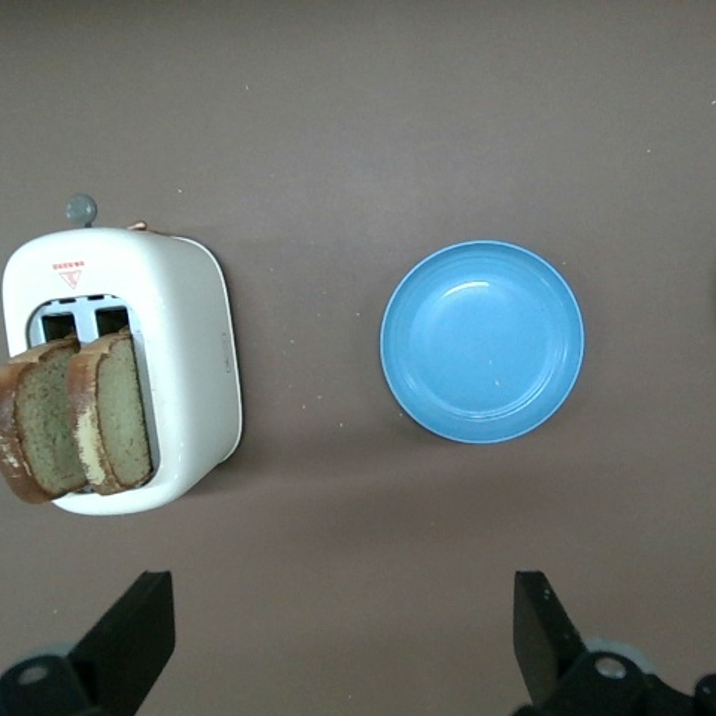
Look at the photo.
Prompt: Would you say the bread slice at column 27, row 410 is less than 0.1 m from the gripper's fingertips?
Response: No.

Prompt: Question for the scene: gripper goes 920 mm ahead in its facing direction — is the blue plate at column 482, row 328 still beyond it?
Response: No.

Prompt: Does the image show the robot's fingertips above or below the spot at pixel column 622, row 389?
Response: Below.

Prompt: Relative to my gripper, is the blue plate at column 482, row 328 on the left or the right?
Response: right

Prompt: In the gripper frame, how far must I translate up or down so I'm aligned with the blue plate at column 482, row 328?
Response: Up: 0.061 m.

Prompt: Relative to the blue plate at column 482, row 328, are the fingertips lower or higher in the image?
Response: Lower.

